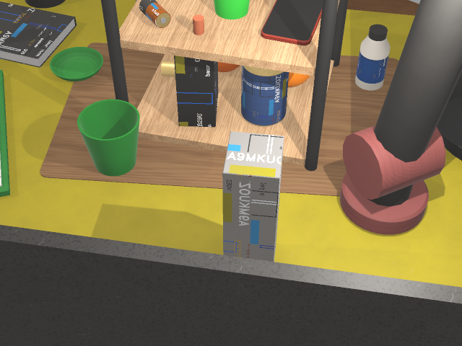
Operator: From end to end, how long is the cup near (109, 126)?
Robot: 11.5 centimeters.
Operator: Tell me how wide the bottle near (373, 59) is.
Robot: 4.7 centimeters.
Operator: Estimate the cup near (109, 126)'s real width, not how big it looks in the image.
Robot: 7.9 centimeters.
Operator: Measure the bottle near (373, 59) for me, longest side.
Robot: 11.6 centimeters.
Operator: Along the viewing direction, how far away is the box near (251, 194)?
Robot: 81.8 centimeters.
